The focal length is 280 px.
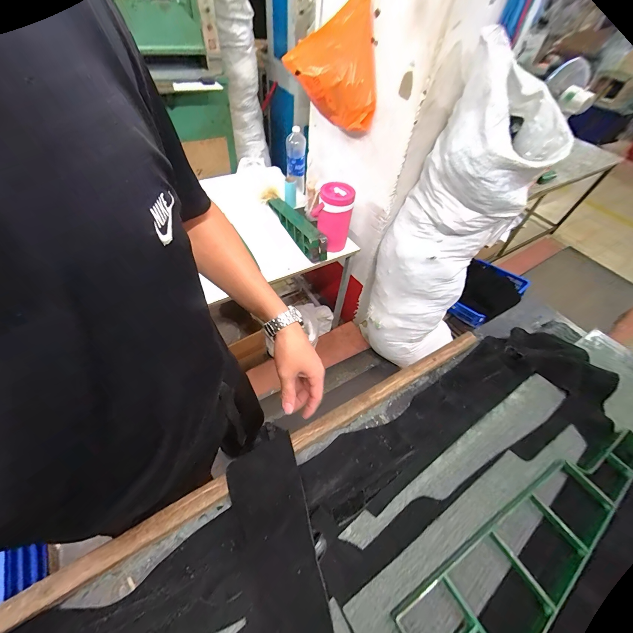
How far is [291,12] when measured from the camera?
201.5 centimetres

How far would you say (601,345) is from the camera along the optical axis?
0.601 m

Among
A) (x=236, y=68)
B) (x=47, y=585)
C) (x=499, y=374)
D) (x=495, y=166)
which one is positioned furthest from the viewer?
(x=236, y=68)

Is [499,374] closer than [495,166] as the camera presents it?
Yes

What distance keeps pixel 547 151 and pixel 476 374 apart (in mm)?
840

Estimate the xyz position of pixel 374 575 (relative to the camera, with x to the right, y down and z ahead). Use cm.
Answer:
(7.3, 33.0, 36.0)

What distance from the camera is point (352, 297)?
5.735 ft

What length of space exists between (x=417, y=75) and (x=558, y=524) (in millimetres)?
1209

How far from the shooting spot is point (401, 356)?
143.4cm

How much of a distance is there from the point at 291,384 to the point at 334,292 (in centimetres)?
139.9

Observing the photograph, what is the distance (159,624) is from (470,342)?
25.74 inches

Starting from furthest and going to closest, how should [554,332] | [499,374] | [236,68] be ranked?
[236,68] → [554,332] → [499,374]

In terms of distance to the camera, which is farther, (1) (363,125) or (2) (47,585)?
(1) (363,125)

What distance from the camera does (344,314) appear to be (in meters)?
1.879

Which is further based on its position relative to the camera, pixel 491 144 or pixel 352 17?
pixel 352 17

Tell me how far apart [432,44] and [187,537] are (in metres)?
1.333

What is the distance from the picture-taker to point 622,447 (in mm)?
442

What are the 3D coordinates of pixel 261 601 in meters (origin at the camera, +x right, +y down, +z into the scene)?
(-0.065, 0.340, 0.337)

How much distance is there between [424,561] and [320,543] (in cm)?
14.0

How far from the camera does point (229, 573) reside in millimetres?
358

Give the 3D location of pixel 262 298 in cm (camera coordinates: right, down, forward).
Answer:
(-8.2, -2.8, 43.2)

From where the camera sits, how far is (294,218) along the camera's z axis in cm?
127.1

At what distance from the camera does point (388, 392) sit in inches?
20.69
